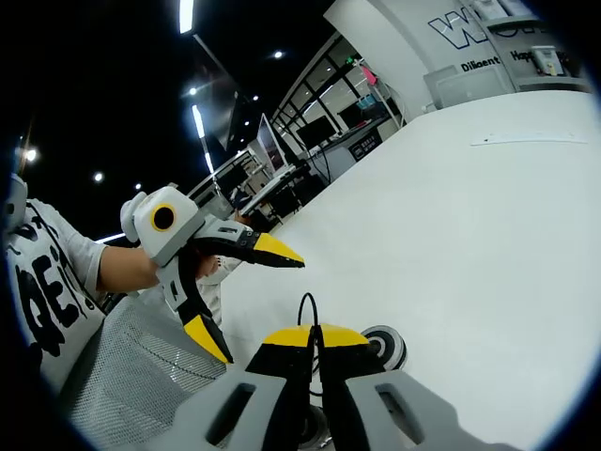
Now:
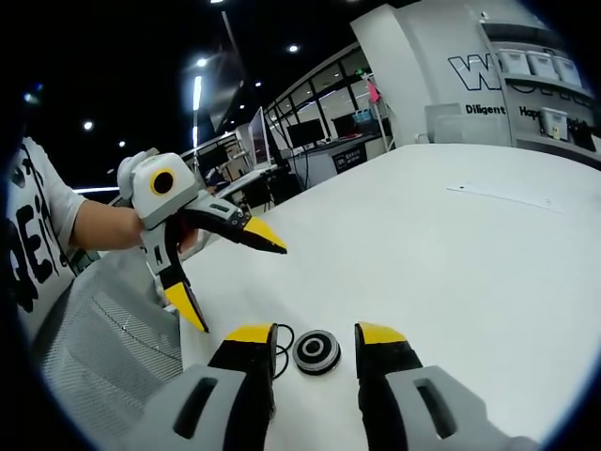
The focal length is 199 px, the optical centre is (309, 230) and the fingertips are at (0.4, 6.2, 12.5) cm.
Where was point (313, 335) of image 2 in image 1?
[370, 334]
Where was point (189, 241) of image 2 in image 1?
[206, 269]
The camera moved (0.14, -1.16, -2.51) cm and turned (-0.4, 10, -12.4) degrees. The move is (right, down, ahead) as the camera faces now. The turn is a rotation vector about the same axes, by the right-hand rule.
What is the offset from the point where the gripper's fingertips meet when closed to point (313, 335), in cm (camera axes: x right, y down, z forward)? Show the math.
Match in image 1: (370, 334)
Lens distortion: too large to triangulate
Estimated depth ≈ 16.2 cm
Right of the camera ≈ 0.4 cm
Down from the camera ≈ 9.5 cm
From the fingertips = (right, down, depth) - fingertips = (0.4, 9.5, 16.2) - (0.4, 6.2, 12.5) = (0.0, 3.3, 3.7) cm
Between the fingers? no
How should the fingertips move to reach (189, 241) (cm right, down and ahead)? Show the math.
Match in image 1: (206, 269)
Lens distortion: too large to triangulate
Estimated depth ≈ 22.4 cm
Right of the camera ≈ -15.5 cm
Down from the camera ≈ 1.5 cm
From the fingertips = (right, down, depth) - fingertips = (-15.5, 1.5, 22.4) - (0.4, 6.2, 12.5) = (-15.9, -4.7, 9.9) cm
Between the fingers? no
